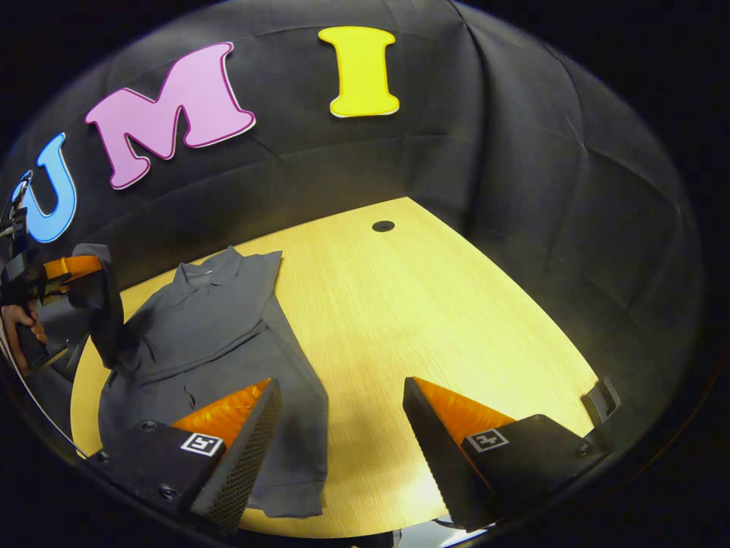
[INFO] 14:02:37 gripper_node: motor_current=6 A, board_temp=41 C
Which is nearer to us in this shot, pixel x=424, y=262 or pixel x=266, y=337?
pixel x=266, y=337
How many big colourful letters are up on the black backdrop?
There are three letters.
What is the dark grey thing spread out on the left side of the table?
It is a long-sleeved garment with a collar.
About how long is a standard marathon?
About 42.2 kilometres
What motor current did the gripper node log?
The logged motor current was 6 A.
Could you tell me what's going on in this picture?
A dark grey collared garment lies on a light wooden table between gripper jaws, while a second gripper at the left holds part of it, with colourful letters on a black backdrop behind.
